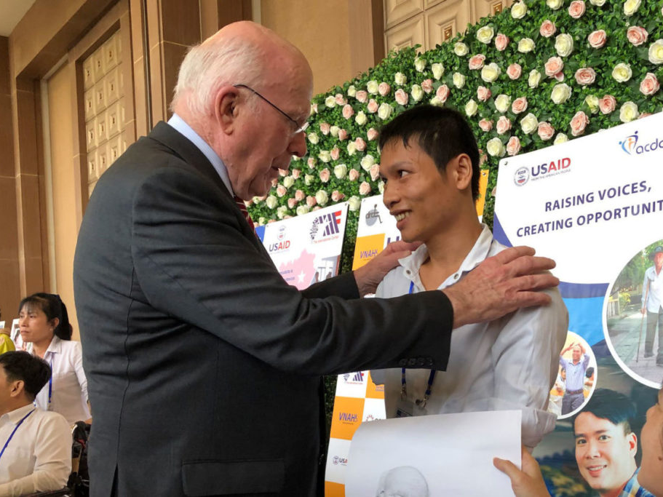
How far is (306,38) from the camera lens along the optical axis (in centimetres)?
637

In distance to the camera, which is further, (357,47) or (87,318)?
(357,47)

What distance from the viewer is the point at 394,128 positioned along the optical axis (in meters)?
1.76

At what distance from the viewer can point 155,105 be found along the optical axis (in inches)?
299

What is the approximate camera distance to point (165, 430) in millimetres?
1322

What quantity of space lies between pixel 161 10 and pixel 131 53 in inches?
55.3

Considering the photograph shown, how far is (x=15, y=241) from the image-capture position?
39.8 ft

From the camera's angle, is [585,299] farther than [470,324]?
Yes

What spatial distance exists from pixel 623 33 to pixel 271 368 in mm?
2454

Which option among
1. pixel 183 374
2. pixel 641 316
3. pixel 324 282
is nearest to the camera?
pixel 183 374

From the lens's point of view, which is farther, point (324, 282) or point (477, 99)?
point (477, 99)

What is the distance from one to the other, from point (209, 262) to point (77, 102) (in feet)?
34.0

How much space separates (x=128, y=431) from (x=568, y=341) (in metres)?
1.93

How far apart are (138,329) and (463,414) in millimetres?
630

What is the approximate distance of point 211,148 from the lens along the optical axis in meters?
1.53

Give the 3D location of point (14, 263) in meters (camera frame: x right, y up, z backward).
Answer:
(-5.50, -0.27, -12.08)

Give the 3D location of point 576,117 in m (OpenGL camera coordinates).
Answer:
(1.11, 0.60, -3.14)

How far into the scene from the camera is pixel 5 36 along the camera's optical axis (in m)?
12.6

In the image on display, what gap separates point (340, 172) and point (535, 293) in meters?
3.55

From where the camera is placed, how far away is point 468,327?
1514 millimetres

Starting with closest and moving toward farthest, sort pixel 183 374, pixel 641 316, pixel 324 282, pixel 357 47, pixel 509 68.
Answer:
pixel 183 374, pixel 324 282, pixel 641 316, pixel 509 68, pixel 357 47

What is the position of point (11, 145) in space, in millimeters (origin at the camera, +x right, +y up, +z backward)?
(-5737, 1852, -12454)

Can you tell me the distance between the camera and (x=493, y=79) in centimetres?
360
